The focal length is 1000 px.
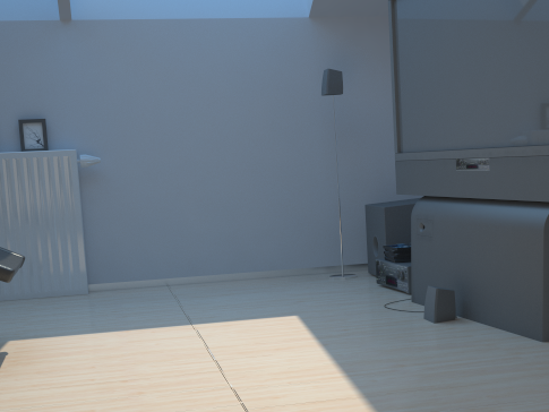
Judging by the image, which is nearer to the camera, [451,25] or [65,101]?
[451,25]

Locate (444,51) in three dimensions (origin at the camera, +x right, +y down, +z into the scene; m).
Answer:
(0.72, -0.65, 4.26)

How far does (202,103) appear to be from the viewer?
5867 millimetres

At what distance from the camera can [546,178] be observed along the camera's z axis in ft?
11.4

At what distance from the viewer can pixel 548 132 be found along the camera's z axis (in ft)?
11.4

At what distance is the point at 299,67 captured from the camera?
596 cm

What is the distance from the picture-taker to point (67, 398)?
121 inches

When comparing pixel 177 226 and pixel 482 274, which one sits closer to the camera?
pixel 482 274

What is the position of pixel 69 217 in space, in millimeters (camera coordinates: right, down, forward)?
(-1114, 71, 5641)

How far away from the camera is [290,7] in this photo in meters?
5.97

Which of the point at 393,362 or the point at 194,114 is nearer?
the point at 393,362

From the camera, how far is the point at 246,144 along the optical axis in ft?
19.4

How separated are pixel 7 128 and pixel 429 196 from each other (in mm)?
2462

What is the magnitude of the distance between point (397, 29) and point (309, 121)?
52.2 inches

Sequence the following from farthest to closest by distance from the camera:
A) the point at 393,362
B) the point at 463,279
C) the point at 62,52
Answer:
the point at 62,52, the point at 463,279, the point at 393,362

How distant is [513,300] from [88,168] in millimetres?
2905

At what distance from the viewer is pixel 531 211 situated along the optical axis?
3.57 metres

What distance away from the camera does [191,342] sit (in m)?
3.92

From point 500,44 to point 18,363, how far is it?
2.13m

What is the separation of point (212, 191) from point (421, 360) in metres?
2.80

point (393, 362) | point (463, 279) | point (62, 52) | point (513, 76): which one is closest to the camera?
point (393, 362)

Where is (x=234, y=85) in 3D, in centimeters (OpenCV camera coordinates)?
(-22, -69, 589)

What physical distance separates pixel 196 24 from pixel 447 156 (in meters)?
2.14
